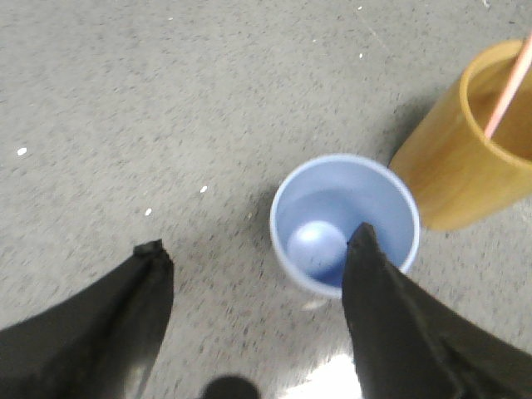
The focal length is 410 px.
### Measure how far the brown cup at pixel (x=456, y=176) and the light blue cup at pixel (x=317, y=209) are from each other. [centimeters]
approximately 9.4 centimetres

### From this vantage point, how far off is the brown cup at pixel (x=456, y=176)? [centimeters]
approximately 23.9 centimetres

